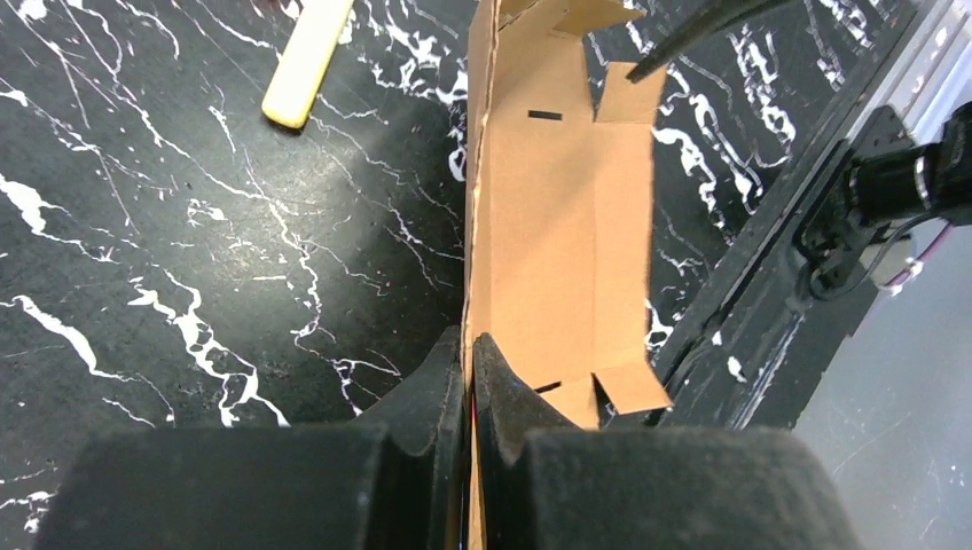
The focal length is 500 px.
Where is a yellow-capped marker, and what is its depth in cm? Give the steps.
Location: (288, 100)
Edges: (284, 49), (325, 66)
Apparent span = sqrt((325 - 284)**2 + (66 - 49)**2) = 44 px
Physical span ~ 2.4 cm
Distance from the camera = focal length * physical span / apparent span = 500 * 2.4 / 44 = 27.3 cm
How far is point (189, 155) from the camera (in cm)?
27.0
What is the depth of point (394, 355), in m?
0.31
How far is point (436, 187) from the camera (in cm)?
32.2
